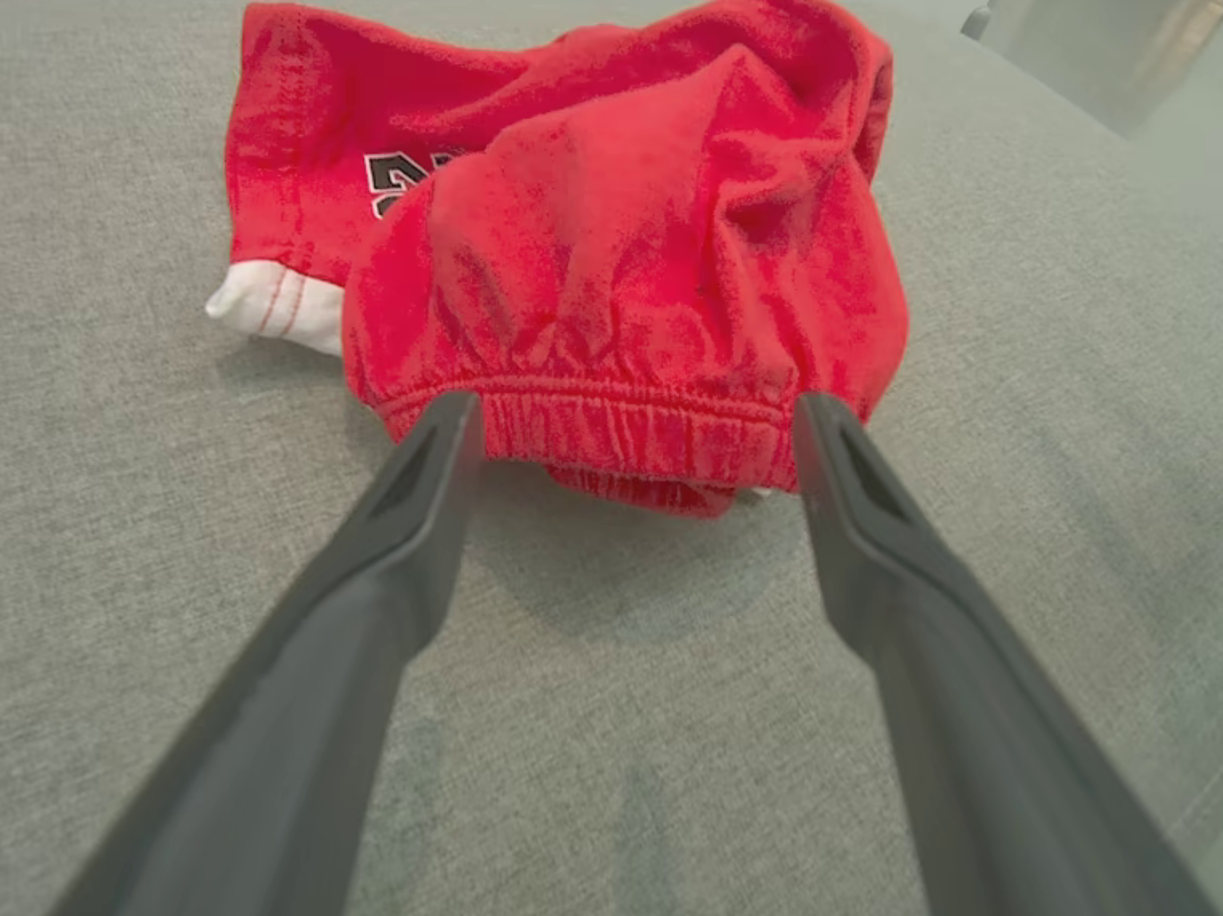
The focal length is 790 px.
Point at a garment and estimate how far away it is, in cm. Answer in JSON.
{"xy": [615, 223], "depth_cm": 15.6}
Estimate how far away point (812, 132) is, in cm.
18.8
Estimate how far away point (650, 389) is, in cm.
14.6
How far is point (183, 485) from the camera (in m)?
0.18
